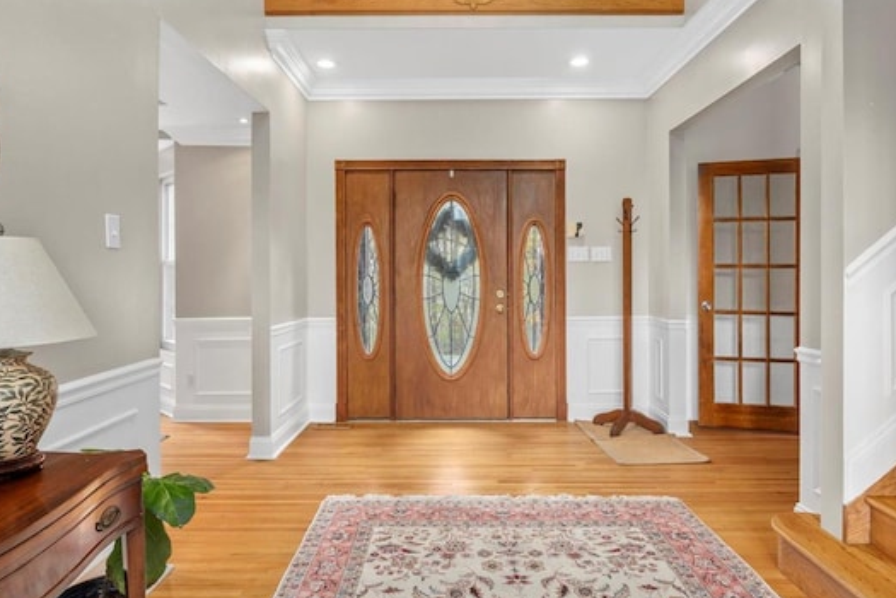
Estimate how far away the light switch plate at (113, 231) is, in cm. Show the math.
Edge pixels: (112, 213), (113, 249)
True size ≈ 12.3 cm
Size in pixels = √((113 − 112)² + (249 − 213)²) = 36 px
Focal length ≈ 590 px
Distance = focal length × true size / size in pixels = 590 × 12.3 / 36 = 201.6 cm
